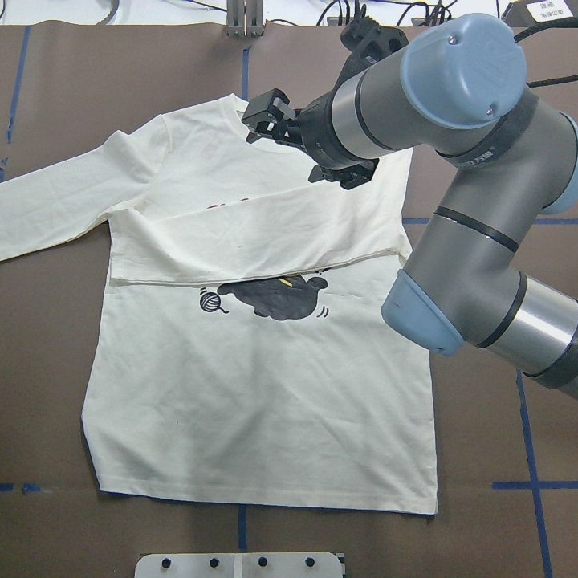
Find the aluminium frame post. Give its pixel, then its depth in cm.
(244, 18), 99.0 cm
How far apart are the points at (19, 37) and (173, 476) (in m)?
0.828
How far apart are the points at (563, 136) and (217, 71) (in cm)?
70.1
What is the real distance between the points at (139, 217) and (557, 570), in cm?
75.6
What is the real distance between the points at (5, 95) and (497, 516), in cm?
102.0
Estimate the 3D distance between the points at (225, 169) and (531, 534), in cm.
69.2
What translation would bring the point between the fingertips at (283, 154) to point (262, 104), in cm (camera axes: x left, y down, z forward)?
2.6, -2.8, -9.9
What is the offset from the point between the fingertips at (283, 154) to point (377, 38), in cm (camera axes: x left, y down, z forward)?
-8.2, -7.4, -14.9
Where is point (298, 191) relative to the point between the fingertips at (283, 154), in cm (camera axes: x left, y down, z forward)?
-3.4, 0.4, 23.3
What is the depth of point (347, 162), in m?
0.541
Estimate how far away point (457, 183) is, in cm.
46.8
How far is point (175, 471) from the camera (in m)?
0.755
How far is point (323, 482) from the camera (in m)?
0.756
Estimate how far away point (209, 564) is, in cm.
71.0
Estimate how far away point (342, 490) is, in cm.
75.7
